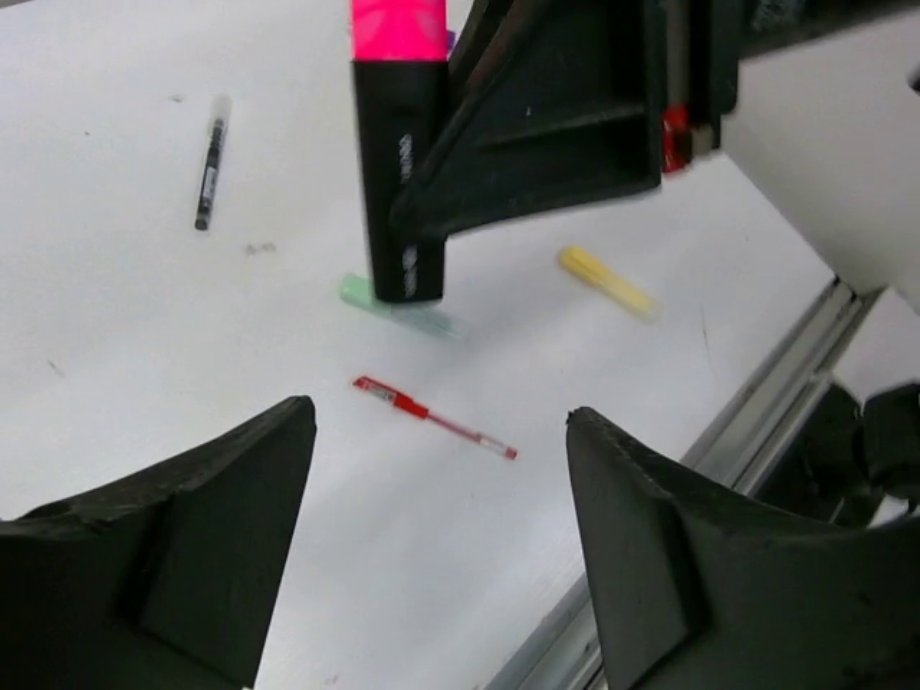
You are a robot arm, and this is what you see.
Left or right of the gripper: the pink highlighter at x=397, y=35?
Should be left.

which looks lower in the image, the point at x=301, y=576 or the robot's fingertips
In the image, the point at x=301, y=576 appears lower than the robot's fingertips.

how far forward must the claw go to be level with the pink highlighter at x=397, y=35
0.08 m.

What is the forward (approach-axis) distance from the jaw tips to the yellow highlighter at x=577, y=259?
Looks like 0.35 m.

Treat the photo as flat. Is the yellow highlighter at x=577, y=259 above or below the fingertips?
The yellow highlighter at x=577, y=259 appears above the fingertips in the photo.

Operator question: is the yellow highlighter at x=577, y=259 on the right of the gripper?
yep

